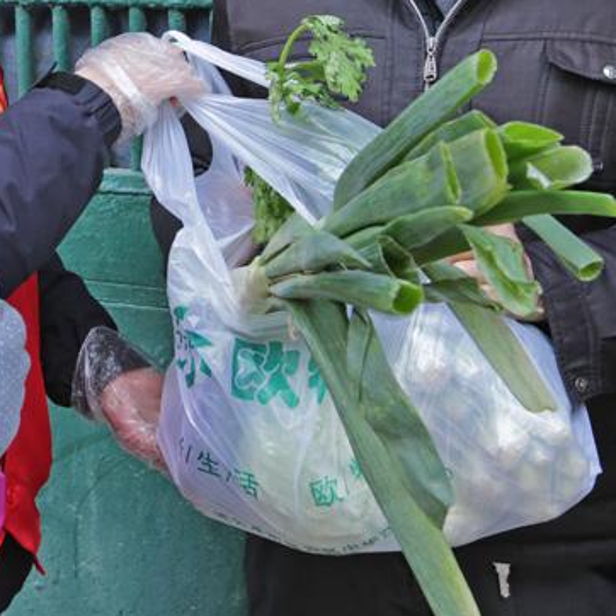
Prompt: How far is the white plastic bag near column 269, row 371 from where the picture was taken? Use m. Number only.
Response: 1.34

